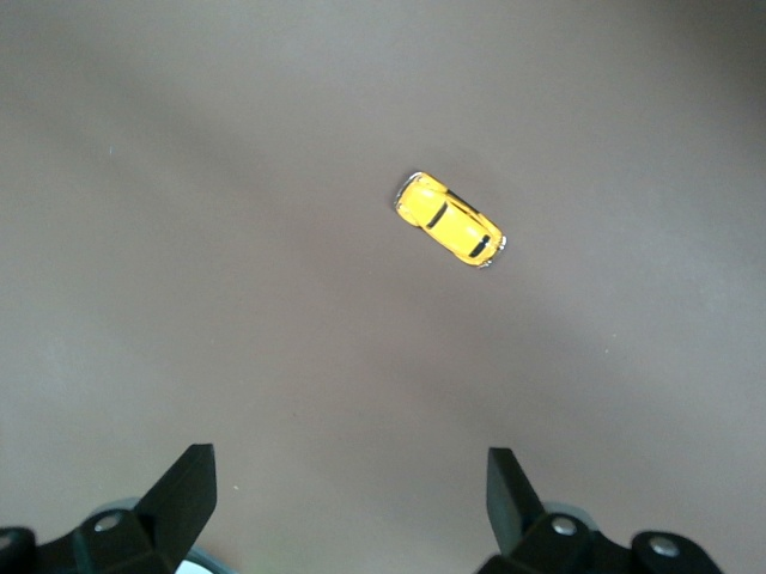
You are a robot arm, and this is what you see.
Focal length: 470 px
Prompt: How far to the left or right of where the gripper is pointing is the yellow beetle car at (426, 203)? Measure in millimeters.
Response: right: 50 millimeters

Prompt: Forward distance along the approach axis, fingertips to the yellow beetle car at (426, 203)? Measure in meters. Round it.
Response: 0.27 meters

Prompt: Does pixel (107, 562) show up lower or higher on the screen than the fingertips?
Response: lower

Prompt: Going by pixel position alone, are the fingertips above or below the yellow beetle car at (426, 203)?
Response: below

